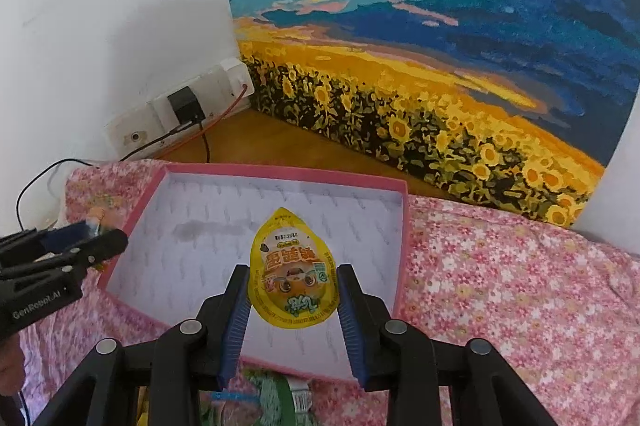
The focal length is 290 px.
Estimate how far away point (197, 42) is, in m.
0.376
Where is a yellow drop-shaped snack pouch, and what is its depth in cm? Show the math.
Position in the image: (293, 268)
Edge pixels: (252, 271), (335, 264)
Size in pixels = sqrt((335 - 252)^2 + (271 - 264)^2) = 83 px
True size ≈ 3.4 cm
Distance = focal length * true size / size in pixels = 290 * 3.4 / 83 = 11.9 cm
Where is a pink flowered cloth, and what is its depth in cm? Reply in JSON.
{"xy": [505, 306], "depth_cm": 18.4}
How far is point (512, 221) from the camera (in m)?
0.218
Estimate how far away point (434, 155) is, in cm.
28.0
